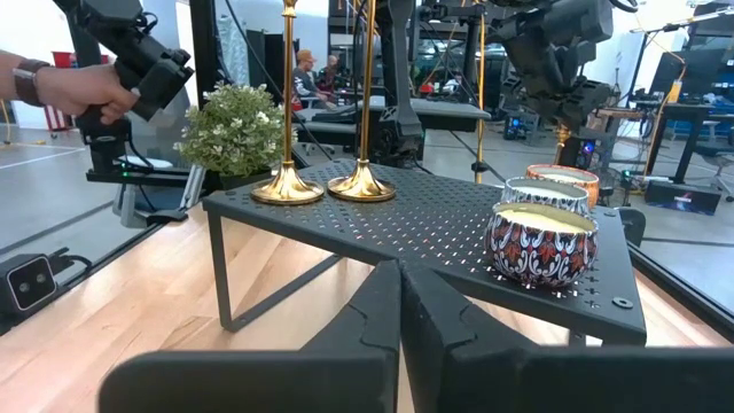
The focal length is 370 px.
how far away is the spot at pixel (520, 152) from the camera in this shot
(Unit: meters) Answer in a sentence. Looking through the camera, the spot at pixel (520, 152) is about 5.249m away.
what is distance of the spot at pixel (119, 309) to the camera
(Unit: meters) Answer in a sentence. The spot at pixel (119, 309) has a depth from the camera of 0.390m.
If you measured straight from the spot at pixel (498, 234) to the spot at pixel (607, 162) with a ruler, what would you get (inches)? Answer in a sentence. Taking depth into account, the spot at pixel (498, 234) and the spot at pixel (607, 162) are 175.7in apart.
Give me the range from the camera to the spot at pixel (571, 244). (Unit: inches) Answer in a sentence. Along the camera's viewing axis, the spot at pixel (571, 244) is 7.6in out.
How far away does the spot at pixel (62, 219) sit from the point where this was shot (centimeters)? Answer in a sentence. Looking through the camera, the spot at pixel (62, 219) is about 263.0cm away.
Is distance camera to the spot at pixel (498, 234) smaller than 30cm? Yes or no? yes
